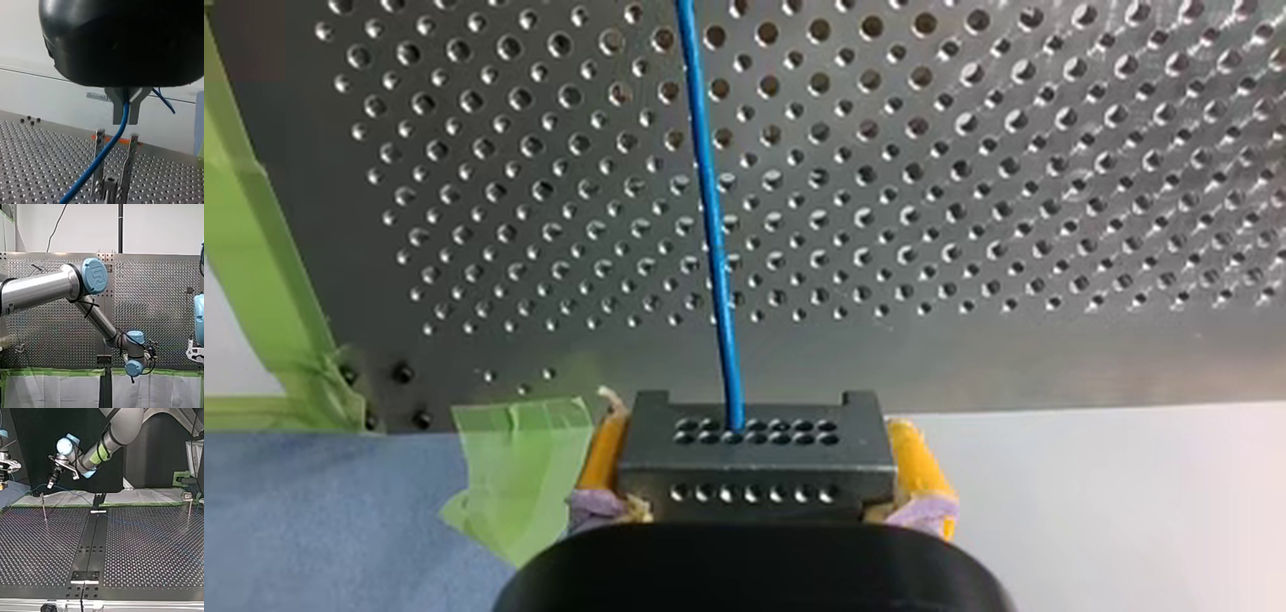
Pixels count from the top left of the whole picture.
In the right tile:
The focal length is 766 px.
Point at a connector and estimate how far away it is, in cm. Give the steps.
Position in the image: (754, 449)
Edge pixels: (618, 456), (892, 456)
Size in the image = 892 - 618 = 274 px
True size: about 4.0 cm
Distance from the camera = focal length * true size / size in the image = 766 * 4.0 / 274 = 11.2 cm
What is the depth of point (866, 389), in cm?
38.9
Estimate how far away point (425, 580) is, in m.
0.511
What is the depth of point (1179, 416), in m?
0.428
